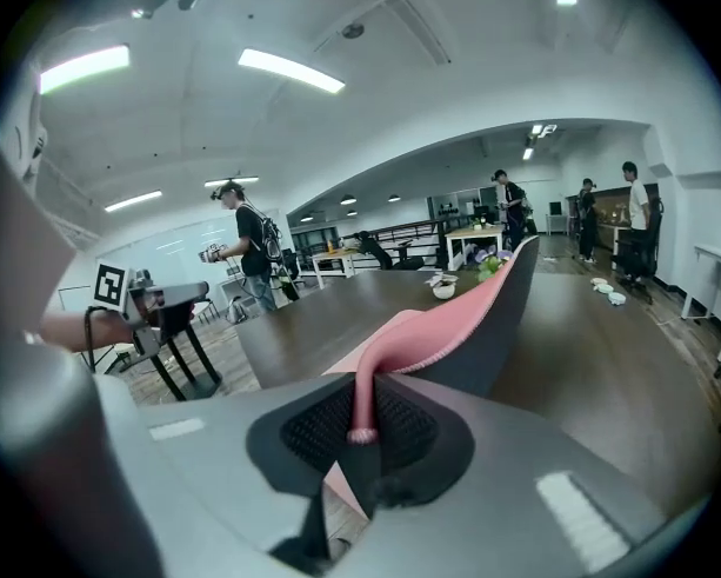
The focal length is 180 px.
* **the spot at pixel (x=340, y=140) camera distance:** 2.8 meters
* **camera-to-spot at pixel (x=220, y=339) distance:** 2.3 meters
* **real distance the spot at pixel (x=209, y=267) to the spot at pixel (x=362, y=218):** 4.8 meters
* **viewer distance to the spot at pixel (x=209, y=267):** 3.4 meters
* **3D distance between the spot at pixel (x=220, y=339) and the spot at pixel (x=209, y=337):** 0.4 meters
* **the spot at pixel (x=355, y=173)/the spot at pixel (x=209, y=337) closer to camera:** the spot at pixel (x=209, y=337)
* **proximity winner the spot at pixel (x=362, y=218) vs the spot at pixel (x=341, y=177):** the spot at pixel (x=341, y=177)
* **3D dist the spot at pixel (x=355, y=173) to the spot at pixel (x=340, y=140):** 0.8 meters
